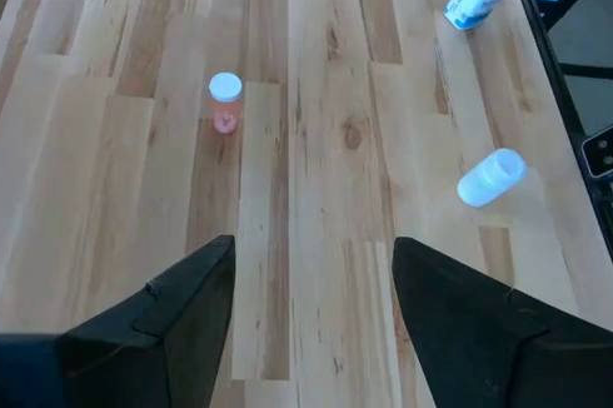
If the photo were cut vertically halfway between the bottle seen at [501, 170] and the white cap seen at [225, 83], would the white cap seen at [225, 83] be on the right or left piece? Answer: Left
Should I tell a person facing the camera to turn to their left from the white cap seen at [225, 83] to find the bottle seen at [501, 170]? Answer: Yes
